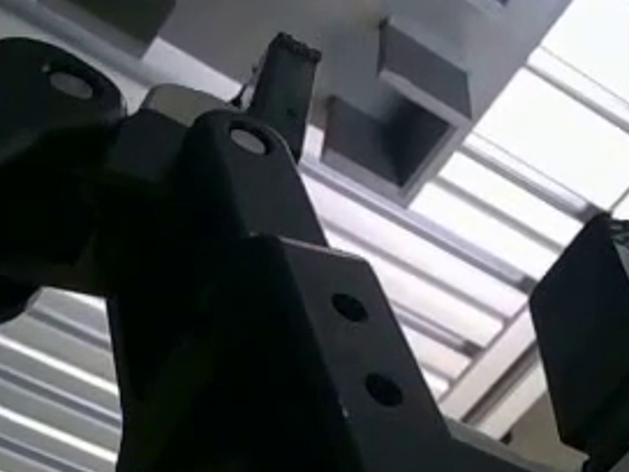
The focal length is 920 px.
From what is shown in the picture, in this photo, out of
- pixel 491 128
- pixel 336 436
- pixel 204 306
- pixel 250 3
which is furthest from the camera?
pixel 491 128

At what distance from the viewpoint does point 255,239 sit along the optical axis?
91 millimetres

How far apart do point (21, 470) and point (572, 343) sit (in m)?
0.364

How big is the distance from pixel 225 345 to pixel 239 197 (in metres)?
0.017

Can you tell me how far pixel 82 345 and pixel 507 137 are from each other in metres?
0.198

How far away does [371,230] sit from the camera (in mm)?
353

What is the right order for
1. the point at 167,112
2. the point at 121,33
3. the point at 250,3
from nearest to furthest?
the point at 167,112
the point at 121,33
the point at 250,3

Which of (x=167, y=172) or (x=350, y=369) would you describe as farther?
(x=167, y=172)

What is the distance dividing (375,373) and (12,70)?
5.4 centimetres

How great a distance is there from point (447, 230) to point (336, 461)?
285 mm

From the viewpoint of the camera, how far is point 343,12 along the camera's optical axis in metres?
0.298

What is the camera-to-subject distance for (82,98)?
0.343 feet

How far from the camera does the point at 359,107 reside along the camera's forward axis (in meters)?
0.318

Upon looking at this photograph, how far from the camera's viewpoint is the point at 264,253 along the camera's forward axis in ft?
0.292

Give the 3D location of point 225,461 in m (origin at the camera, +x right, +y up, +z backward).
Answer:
(-0.007, -0.019, -0.079)

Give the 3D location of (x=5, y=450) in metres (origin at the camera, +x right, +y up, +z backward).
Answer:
(-0.140, -0.097, -0.438)

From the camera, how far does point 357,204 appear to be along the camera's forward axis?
347mm

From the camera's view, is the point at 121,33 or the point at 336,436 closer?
the point at 336,436

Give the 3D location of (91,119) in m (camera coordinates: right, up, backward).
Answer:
(-0.024, 0.013, -0.103)

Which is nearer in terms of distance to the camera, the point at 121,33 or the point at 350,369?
the point at 350,369

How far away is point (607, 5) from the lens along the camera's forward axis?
0.969ft

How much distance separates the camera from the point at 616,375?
0.405ft
